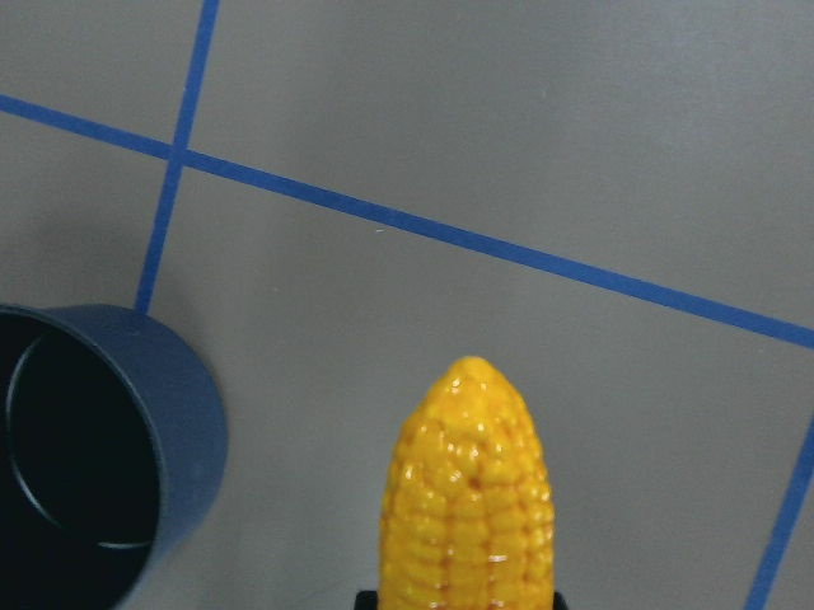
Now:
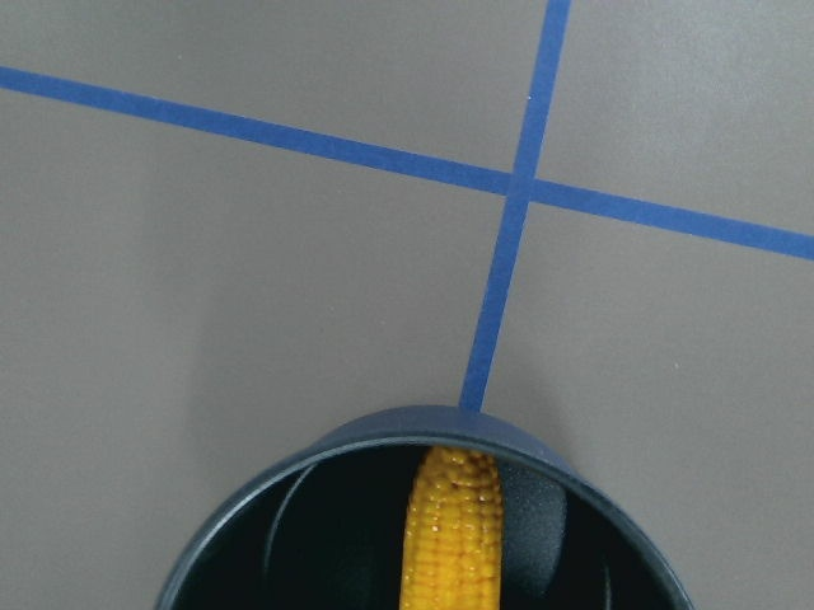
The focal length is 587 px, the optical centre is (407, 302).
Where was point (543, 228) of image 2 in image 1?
[192, 185]
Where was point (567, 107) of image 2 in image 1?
[210, 97]
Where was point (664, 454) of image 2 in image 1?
[266, 350]
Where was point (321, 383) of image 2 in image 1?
[46, 286]
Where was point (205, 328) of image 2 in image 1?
out of view
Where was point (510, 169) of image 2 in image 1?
[170, 141]
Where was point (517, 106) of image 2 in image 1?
[176, 95]
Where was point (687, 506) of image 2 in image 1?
[279, 387]
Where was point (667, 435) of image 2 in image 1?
[268, 337]
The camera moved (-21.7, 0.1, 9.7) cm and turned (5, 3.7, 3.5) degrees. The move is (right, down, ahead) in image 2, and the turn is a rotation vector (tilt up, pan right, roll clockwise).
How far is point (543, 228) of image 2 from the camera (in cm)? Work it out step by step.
Match in image 1: (192, 185)
Lens distortion: small
Without the rotation = (192, 185) rotated by (-5, -3.7, -3.5) degrees = (146, 250)
Shift in x = 146 - 543 = -397 px
Pixels from centre = 146 - 407 = -261 px
Depth = (focal length * move right - pixels from centre * move ahead) / shift = (587 * (-21.7) - (-261) * 9.7) / (-397) = (-12737.9 - (-2531.7)) / (-397) = -10206.2 / (-397) = 25.7 cm
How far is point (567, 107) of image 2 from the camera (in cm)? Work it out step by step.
Match in image 1: (210, 97)
Lens distortion: small
Without the rotation = (210, 97) rotated by (-5, -3.7, -3.5) degrees = (162, 162)
Shift in x = 162 - 567 = -405 px
Pixels from centre = 162 - 407 = -245 px
Depth = (focal length * move right - pixels from centre * move ahead) / shift = (587 * (-21.7) - (-245) * 9.7) / (-405) = (-12737.9 - (-2376.5)) / (-405) = -10361.4 / (-405) = 25.6 cm
